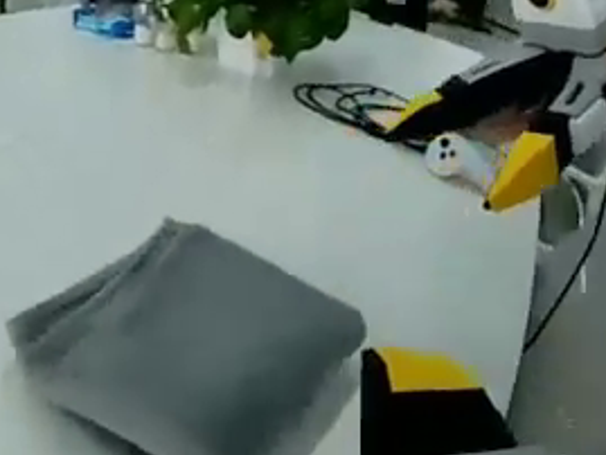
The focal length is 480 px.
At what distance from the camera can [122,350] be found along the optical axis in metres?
0.264

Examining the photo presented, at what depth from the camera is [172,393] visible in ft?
0.797

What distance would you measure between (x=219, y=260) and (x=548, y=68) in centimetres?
26.9

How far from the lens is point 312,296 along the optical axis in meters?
0.339

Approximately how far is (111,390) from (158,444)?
0.144 feet

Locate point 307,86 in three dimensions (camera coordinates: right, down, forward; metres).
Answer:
(0.013, -0.255, 0.857)

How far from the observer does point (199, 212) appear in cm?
46.4

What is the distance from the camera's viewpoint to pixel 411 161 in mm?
695

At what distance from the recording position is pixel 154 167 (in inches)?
19.99

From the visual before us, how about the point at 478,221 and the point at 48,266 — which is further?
the point at 478,221

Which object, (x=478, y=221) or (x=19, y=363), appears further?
(x=478, y=221)

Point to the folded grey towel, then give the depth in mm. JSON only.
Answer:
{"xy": [185, 350], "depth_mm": 272}

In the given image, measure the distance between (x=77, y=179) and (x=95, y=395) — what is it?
0.287 meters

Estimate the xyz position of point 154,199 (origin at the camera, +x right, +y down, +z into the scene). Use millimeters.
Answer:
(-148, -27, 459)

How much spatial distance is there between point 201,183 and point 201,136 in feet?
0.377

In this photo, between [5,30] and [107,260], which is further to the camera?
[5,30]

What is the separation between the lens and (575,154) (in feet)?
0.843

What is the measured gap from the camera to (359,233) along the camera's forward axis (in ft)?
1.659
